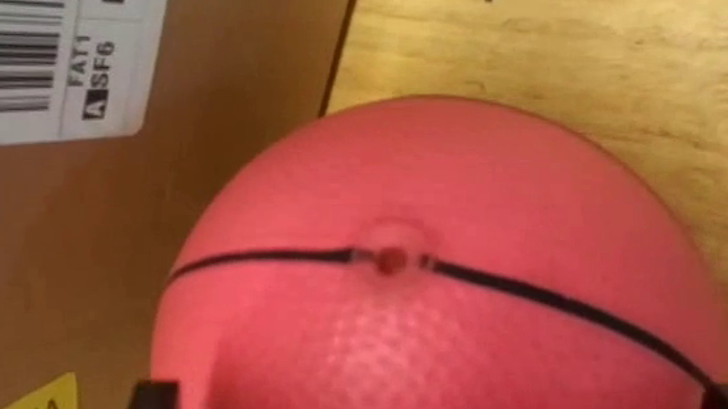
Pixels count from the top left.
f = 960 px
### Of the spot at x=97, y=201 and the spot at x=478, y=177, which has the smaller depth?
The spot at x=478, y=177.

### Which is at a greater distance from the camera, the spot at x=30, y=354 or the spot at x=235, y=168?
The spot at x=235, y=168.

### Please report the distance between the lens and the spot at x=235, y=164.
25.5 centimeters.

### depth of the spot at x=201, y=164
24.2 centimeters.

